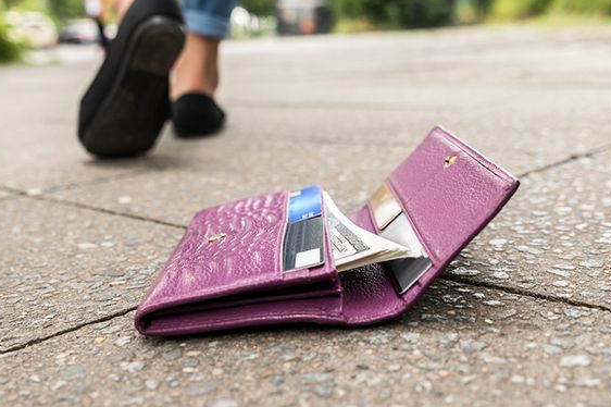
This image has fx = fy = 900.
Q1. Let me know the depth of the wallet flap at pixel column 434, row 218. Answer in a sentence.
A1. I'd say 38.7 cm.

